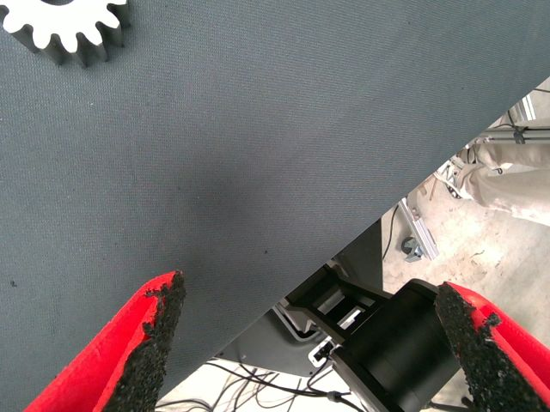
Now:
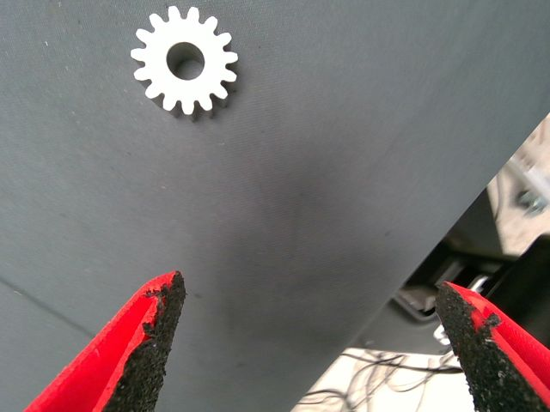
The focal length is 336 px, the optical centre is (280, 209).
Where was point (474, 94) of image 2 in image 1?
[379, 132]
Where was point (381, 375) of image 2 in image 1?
[252, 390]
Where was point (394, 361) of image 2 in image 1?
[265, 378]
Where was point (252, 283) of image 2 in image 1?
[94, 279]
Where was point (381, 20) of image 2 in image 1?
[308, 28]
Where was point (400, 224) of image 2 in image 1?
[281, 244]
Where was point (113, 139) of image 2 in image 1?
out of view
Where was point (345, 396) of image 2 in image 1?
[212, 408]
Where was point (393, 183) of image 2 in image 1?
[283, 199]
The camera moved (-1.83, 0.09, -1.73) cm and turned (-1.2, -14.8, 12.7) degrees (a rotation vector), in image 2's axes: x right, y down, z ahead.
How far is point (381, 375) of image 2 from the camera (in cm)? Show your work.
Same point in image 1: (252, 390)
Lens distortion: small
Without the rotation = (252, 390) rotated by (1.2, 14.8, -12.7) degrees = (379, 378)
Parallax in y = 378 - 375 = 3 px, too small to triangulate
Depth by eye ≈ 125.2 cm
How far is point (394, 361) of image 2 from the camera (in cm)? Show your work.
Same point in image 1: (265, 378)
Lens distortion: small
Without the rotation = (265, 378) rotated by (1.2, 14.8, -12.7) degrees = (390, 365)
Parallax in x = 390 - 394 = -4 px, too small to triangulate
Depth by eye ≈ 103.6 cm
